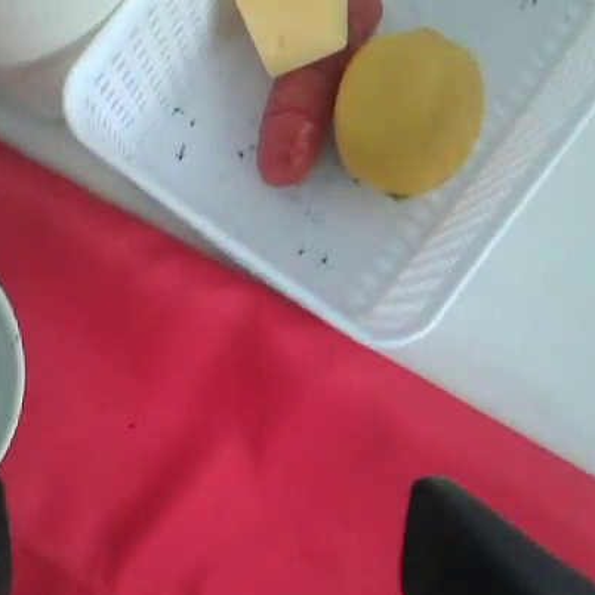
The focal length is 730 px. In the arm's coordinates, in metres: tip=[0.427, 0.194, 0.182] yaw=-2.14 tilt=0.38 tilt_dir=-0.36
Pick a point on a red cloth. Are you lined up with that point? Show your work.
Red cloth: pixel (215, 459)
Where the gripper would land: (236, 409)
Gap right in the picture ≈ -0.008 m
Gap up in the picture ≈ -0.022 m
Picture right, in the arm's axes = (cos(yaw), sin(yaw)) = (cos(-2.14), sin(-2.14)) = (-0.539, -0.842)
Picture up, in the arm's axes = (-sin(yaw), cos(yaw)) = (0.842, -0.539)
Move = gap right × picture right + gap up × picture up = -0.008 × (-0.539, -0.842) + (-0.022) × (0.842, -0.539) = (-0.014, 0.019) m
Target = tip + move = (0.427, 0.194) + (-0.014, 0.019) = (0.413, 0.213) m
Distance to move = √((-0.014)² + 0.019²) = 0.024 m
Lined up (within 0.02 m)? 0.024 ≥ 0.02, so no
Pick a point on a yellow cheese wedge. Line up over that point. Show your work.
Yellow cheese wedge: pixel (293, 33)
Where the gripper would land: (236, 409)
Gap right in the picture ≈ 0.020 m
Gap up in the picture ≈ 0.149 m
Picture right, in the arm's axes = (cos(yaw), sin(yaw)) = (cos(-2.14), sin(-2.14)) = (-0.539, -0.842)
Picture up, in the arm's axes = (-sin(yaw), cos(yaw)) = (0.842, -0.539)
Move = gap right × picture right + gap up × picture up = 0.020 × (-0.539, -0.842) + 0.149 × (0.842, -0.539) = (0.115, -0.097) m
Target = tip + move = (0.427, 0.194) + (0.115, -0.097) = (0.542, 0.097) m
Distance to move = √(0.115² + (-0.097)²) = 0.150 m
Lined up to begin with (within 0.02 m)? 0.150 ≥ 0.02, so no
